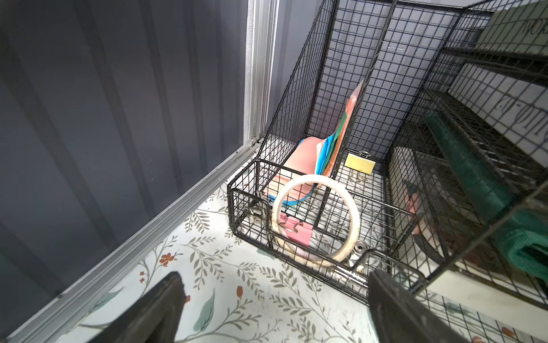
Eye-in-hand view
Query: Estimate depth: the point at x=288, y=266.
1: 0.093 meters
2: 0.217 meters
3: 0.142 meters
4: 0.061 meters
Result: 2
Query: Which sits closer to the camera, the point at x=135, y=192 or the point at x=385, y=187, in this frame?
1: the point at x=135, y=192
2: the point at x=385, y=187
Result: 1
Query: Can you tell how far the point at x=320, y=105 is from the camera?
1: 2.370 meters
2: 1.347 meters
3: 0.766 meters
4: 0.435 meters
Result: 4
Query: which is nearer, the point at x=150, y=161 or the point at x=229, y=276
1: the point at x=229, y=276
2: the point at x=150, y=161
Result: 1
